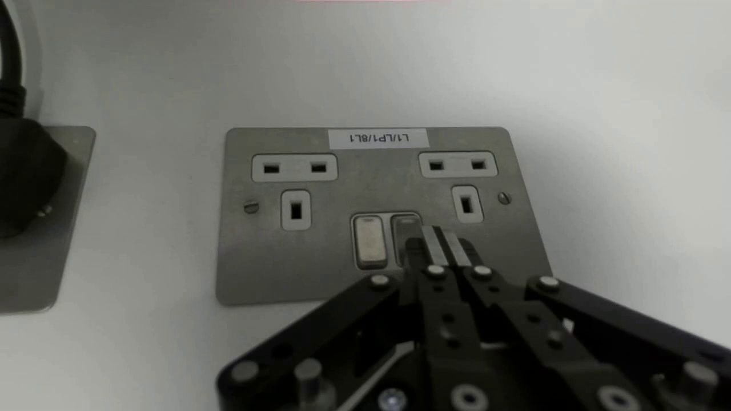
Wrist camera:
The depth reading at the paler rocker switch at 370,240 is 6.9 inches.
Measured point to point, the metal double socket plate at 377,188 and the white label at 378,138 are 1.1 inches apart.
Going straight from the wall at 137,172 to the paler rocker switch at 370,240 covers 4.3 inches.
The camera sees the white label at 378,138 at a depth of 7.9 inches.
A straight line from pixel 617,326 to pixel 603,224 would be 4.3 inches long.
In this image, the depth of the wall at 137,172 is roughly 7.0 inches.
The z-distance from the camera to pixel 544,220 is 7.5 inches.
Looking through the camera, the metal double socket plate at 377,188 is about 7.4 inches away.
